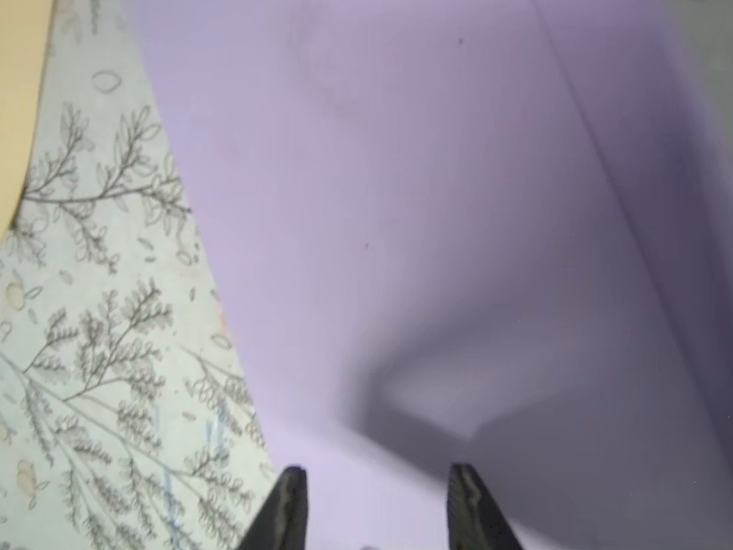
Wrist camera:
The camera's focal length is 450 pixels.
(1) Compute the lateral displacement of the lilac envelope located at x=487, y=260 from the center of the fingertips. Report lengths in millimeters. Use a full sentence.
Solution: The horizontal offset in the image from the tool tip to the lilac envelope is 22 millimetres right.
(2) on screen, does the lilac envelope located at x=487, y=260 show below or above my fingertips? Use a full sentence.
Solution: The lilac envelope located at x=487, y=260 appears above the fingertips in the 2D image.
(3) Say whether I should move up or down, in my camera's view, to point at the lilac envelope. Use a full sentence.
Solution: To face the lilac envelope head-on, the arm should shift in its camera frame up.
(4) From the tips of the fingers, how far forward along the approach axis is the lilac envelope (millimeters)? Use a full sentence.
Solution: The approach-axis offset between the TCP and the lilac envelope is 19 millimetres.
